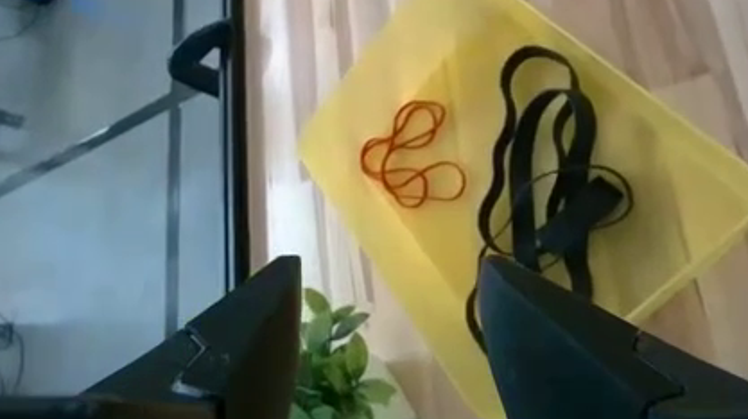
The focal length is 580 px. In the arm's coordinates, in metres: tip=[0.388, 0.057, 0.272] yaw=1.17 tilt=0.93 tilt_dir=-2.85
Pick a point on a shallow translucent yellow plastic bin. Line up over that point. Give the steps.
Shallow translucent yellow plastic bin: pixel (461, 22)
Spot straight below the gripper: (704, 342)
Gap right in the picture ≈ -0.114 m
Gap up in the picture ≈ 0.236 m
Picture right, in the arm's axes = (cos(yaw), sin(yaw)) = (cos(1.17), sin(1.17)) = (0.390, 0.921)
Picture up, in the arm's axes = (-sin(yaw), cos(yaw)) = (-0.921, 0.390)
Move = gap right * picture right + gap up * picture up = -0.114 * (0.390, 0.921) + 0.236 * (-0.921, 0.390) = (-0.262, -0.013) m
New position = tip + move = (0.388, 0.057) + (-0.262, -0.013) = (0.126, 0.044) m
Distance to move = sqrt((-0.262)^2 + (-0.013)^2) = 0.262 m
Lined up already (within 0.02 m)? 0.262 >= 0.02, so no
